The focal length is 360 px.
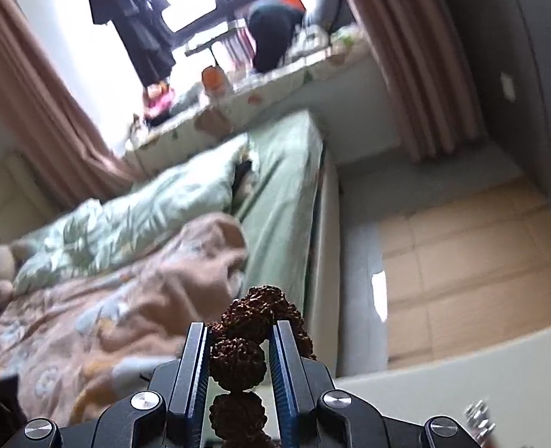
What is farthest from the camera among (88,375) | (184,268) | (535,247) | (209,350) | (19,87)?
(19,87)

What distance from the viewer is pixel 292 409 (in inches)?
2.92

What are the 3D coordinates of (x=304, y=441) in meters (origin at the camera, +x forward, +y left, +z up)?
(0.067, -0.007, -0.047)

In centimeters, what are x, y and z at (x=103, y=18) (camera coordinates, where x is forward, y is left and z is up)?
(169.9, 99.5, 127.2)

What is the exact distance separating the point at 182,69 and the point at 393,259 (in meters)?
2.077

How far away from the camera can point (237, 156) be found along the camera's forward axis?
1.083 metres

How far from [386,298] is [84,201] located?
193.1 cm

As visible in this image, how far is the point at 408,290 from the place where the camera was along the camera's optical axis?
1.049 meters

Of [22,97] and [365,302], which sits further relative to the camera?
[22,97]

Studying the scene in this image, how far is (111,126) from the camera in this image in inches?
81.37

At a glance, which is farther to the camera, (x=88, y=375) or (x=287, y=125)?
(x=287, y=125)

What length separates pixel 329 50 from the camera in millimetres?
1560

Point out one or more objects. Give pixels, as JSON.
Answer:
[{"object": "brown bead bracelet", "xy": [239, 365]}]

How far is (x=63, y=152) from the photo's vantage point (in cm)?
191.2

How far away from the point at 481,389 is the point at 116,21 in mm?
2324

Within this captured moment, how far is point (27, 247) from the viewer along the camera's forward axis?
1317 mm

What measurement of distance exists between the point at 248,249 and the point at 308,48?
1319 millimetres

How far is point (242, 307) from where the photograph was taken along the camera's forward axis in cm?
12.9
